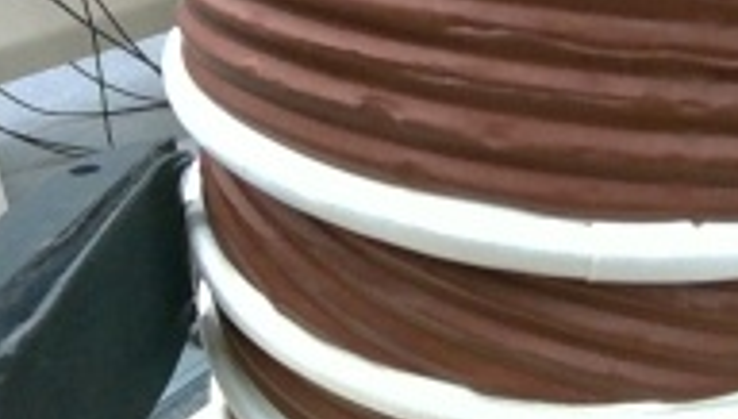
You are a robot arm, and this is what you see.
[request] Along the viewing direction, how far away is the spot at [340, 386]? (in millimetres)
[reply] Its depth is about 67 millimetres.
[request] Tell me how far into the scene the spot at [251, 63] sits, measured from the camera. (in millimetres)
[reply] That's 62 millimetres.
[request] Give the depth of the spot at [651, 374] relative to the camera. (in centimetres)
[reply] Roughly 6 centimetres.
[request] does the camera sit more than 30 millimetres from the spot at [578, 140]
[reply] Yes.
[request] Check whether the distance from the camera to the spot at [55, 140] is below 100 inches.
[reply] Yes.
